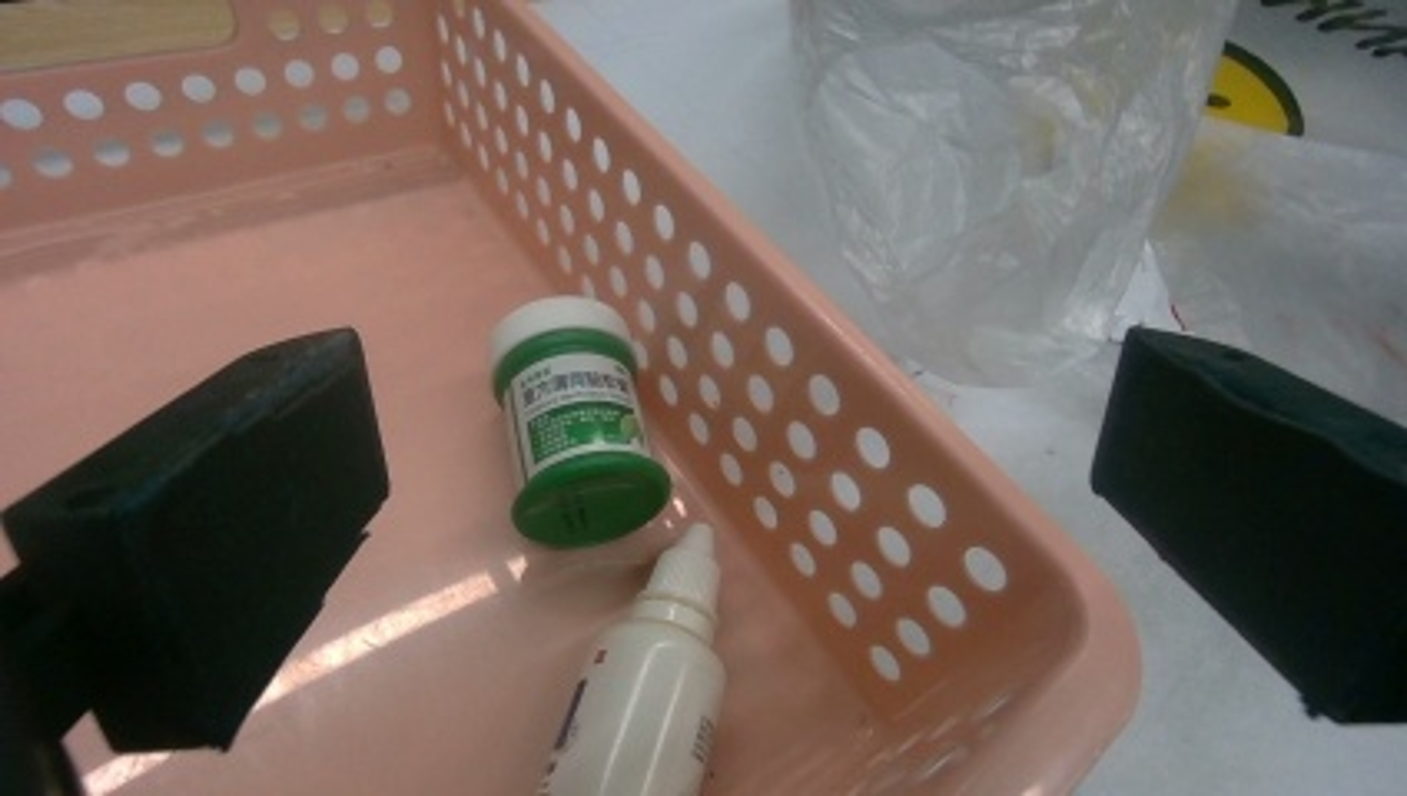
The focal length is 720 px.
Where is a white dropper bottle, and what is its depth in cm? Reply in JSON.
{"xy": [648, 698], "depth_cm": 14.3}
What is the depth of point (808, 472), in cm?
16.2
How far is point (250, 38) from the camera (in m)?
0.226
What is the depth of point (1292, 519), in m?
0.063
